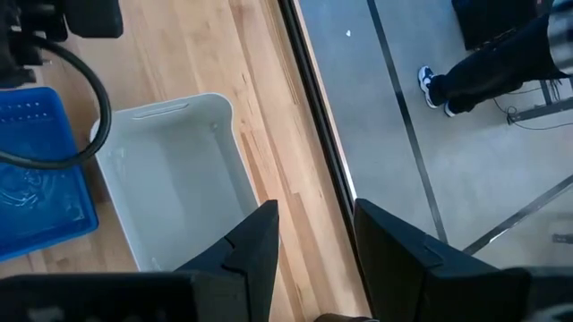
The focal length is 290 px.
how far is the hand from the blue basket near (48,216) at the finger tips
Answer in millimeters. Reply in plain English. 368mm away.
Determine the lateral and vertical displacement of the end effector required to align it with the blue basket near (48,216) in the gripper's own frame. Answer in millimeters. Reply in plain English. You'd move 290mm left and 119mm down.
